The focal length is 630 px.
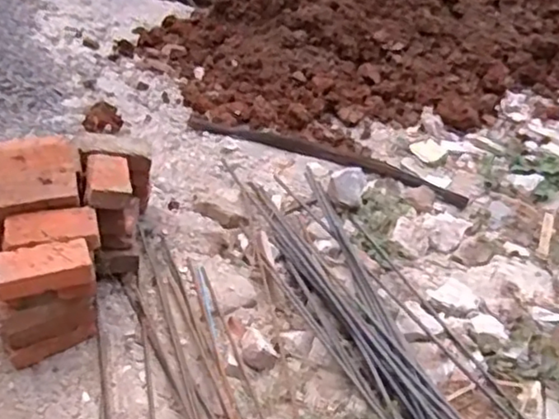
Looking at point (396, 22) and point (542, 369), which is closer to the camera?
point (542, 369)

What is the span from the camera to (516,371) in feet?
3.925

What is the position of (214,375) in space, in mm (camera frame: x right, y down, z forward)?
(-121, 310, 1164)

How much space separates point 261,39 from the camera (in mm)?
2280

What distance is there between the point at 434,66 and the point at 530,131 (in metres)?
0.408

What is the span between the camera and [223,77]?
2.184 metres

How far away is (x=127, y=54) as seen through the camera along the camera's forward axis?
225.5 cm

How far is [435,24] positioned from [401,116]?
538 millimetres

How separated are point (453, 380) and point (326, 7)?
5.129ft

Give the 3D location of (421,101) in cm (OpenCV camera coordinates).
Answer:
(47.7, -36.1, 213.0)

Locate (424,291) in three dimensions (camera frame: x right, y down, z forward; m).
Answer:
(0.327, 0.185, 1.409)

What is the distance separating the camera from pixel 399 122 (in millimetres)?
2048

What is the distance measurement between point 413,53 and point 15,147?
148.1 centimetres

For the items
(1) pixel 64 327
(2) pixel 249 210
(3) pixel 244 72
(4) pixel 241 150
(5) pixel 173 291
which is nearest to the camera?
(1) pixel 64 327

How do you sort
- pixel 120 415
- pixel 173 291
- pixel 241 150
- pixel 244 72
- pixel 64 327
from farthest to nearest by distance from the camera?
pixel 244 72, pixel 241 150, pixel 173 291, pixel 64 327, pixel 120 415

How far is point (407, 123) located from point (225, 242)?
0.867 meters

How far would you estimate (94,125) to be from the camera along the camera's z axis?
1.795m

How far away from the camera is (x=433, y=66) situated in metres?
2.263

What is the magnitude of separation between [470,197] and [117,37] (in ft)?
4.598

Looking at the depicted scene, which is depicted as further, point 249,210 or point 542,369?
point 249,210

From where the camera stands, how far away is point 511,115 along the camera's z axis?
7.146 feet

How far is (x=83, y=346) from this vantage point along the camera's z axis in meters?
1.193

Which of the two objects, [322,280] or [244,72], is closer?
[322,280]
